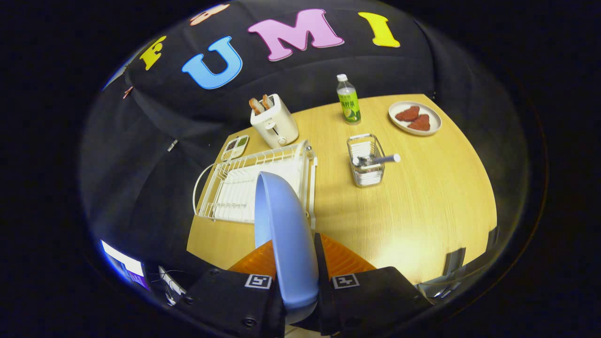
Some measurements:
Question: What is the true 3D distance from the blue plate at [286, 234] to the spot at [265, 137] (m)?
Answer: 0.487m.

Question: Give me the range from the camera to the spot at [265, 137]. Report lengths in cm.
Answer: 51.8cm.

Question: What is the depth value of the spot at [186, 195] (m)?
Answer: 0.820m.

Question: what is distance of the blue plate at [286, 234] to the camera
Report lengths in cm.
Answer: 9.0cm.

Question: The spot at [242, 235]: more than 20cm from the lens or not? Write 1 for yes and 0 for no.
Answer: 1

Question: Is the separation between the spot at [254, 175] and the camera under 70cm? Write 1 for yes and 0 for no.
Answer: 1

